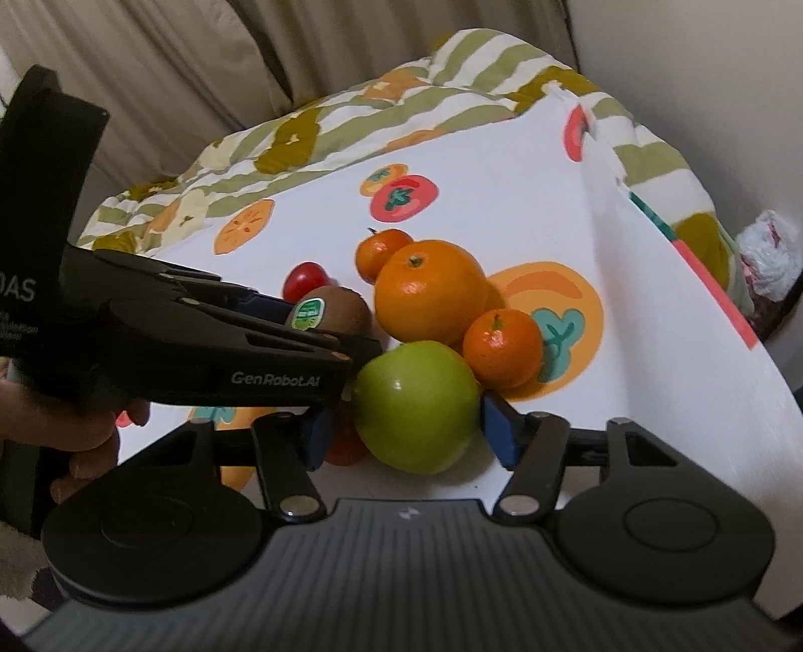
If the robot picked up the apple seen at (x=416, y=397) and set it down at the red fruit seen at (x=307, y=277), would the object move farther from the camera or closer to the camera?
farther

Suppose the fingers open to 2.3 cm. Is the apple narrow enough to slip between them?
no

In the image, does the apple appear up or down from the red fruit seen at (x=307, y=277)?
down

